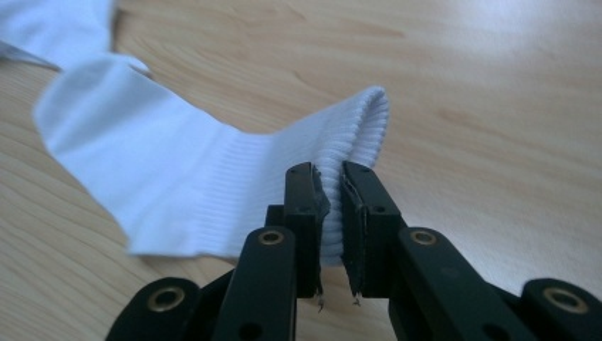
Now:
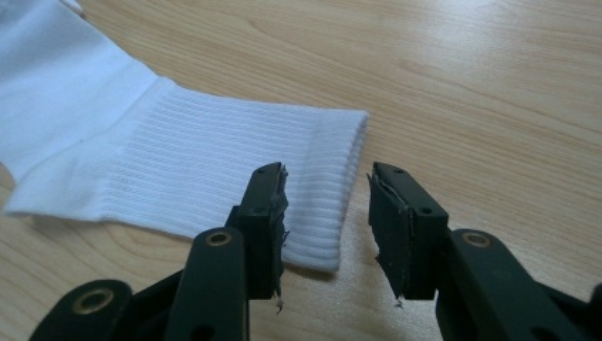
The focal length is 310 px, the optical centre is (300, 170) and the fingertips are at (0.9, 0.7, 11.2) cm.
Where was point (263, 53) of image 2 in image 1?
[310, 105]
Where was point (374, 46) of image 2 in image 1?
[413, 95]
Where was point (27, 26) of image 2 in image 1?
[109, 91]
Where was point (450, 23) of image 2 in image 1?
[486, 70]
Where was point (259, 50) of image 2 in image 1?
[306, 102]
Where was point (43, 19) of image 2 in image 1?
[118, 83]
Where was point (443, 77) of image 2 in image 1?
[482, 126]
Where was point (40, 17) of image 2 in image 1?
[116, 82]
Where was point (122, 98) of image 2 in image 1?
[195, 147]
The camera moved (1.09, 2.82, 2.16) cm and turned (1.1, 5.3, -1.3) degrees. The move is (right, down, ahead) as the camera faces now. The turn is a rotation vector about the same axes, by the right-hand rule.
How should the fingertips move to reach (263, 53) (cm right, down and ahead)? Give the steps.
Match in image 1: (310, 105)
Lens distortion: small
With the camera's turn undone = (310, 105) rotated by (-1.1, -5.3, 1.3) degrees = (283, 111)
Disparity in y = 111 - 53 = 58 px
Pixels from centre = 111 - 170 = -59 px
Depth = (focal length * move down - pixels from centre * move ahead) / disparity = (310 * 2.82 - (-59) * 2.16) / 58 = (874.2 - (-127.44)) / 58 = 1001.64 / 58 = 17.3 cm
Right of the camera = (x - centre x) * depth / focal length = (263 - 300) * 17.3 / 310 = -2.1 cm
Down from the camera = (y - centre y) * depth / focal length = (53 - 170) * 17.3 / 310 = -6.5 cm
From the fingertips = (right, down, depth) - fingertips = (-2.1, -6.5, 17.3) - (0.9, 0.7, 11.2) = (-3.0, -7.2, 6.1) cm
Between the fingers? no
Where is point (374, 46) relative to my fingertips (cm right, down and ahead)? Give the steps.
Match in image 1: (413, 95)
Lens distortion: small
With the camera's turn undone = (413, 95) rotated by (-1.1, -5.3, 1.3) degrees = (383, 106)
Disparity in y = 106 - 46 = 60 px
Pixels from centre = 106 - 170 = -64 px
Depth = (focal length * move down - pixels from centre * move ahead) / disparity = (310 * 2.82 - (-64) * 2.16) / 60 = (874.2 - (-138.24)) / 60 = 1012.44 / 60 = 16.9 cm
Right of the camera = (x - centre x) * depth / focal length = (374 - 300) * 16.9 / 310 = 4.0 cm
Down from the camera = (y - centre y) * depth / focal length = (46 - 170) * 16.9 / 310 = -6.8 cm
From the fingertips = (right, down, depth) - fingertips = (4.0, -6.8, 16.9) - (0.9, 0.7, 11.2) = (3.1, -7.5, 5.7) cm
Between the fingers? no
